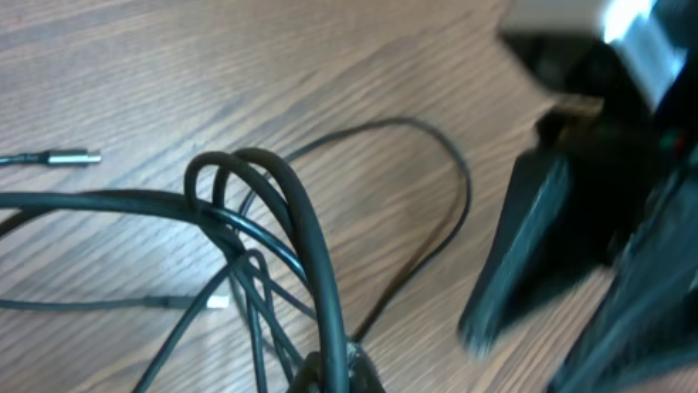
Query: Please report the distance between the lens and the spot at 583,297.
Result: Approx. 17.4 inches.
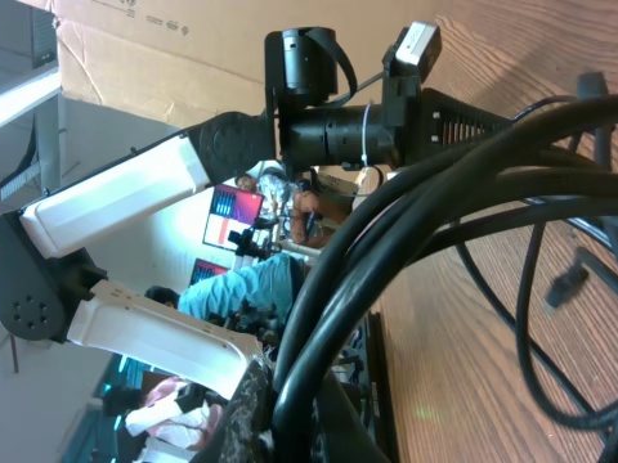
Query: Please report the distance between the lens and the spot at 285,251.
Result: Approx. 100.7 inches.
